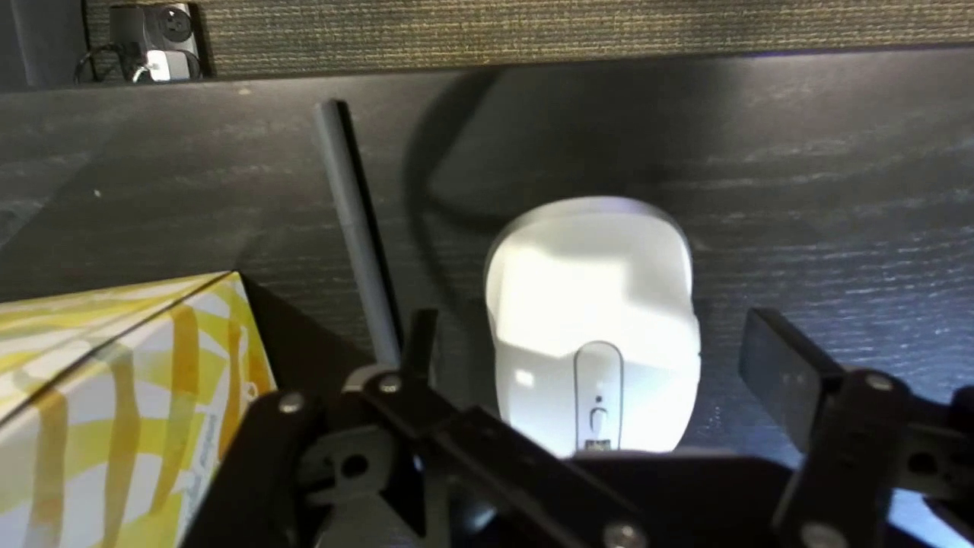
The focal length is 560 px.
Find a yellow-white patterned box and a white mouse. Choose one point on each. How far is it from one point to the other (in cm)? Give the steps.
Yellow-white patterned box: at (121, 426), depth ~ 12.5 cm
White mouse: at (597, 304), depth ~ 14.7 cm
Difference in the image plane ~ 11.4 cm
Depth difference = 14.7 - 12.5 = 2.2 cm
Straight-line distance = sqrt(difference in the image plane**2 + depth difference**2) = sqrt(11.4**2 + 2.2**2) = 11.6 cm
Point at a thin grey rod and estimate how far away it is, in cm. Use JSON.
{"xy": [357, 229], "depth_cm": 17.2}
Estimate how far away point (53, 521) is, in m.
0.106
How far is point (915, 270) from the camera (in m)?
0.173
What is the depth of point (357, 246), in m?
0.173
